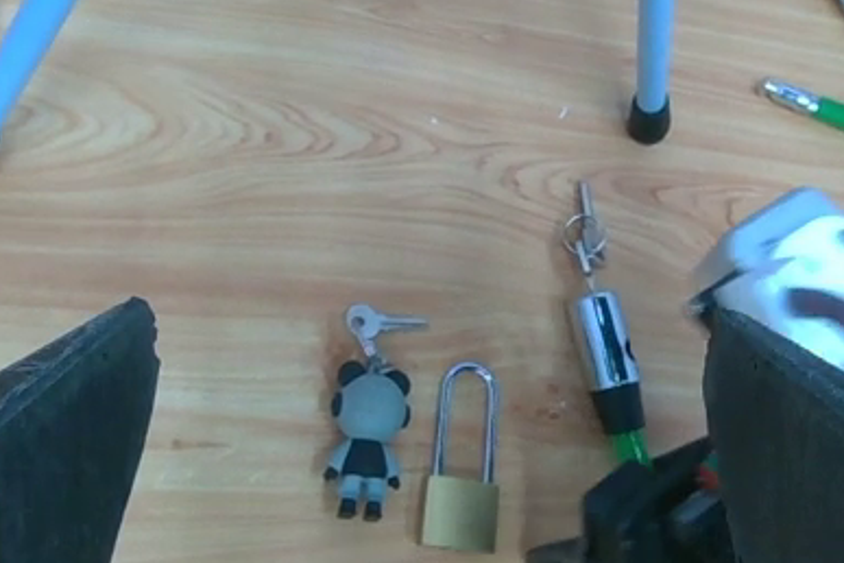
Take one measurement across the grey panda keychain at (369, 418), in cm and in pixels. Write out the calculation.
Real size ≈ 7.8 cm
Endpoints: (353, 515), (386, 317)
Size in pixels = √((386 - 353)² + (515 - 317)²) = 201 px
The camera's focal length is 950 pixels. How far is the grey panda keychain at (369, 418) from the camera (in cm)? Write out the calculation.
Distance = focal length × real size / size in pixels = 950 × 7.8 / 201 = 36.9 cm
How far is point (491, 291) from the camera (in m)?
0.403
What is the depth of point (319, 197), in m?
0.393
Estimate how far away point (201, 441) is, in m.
0.349
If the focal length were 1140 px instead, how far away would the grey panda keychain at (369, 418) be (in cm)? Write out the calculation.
Distance = focal length × real size / size in pixels = 1140 × 7.8 / 201 = 44.2 cm
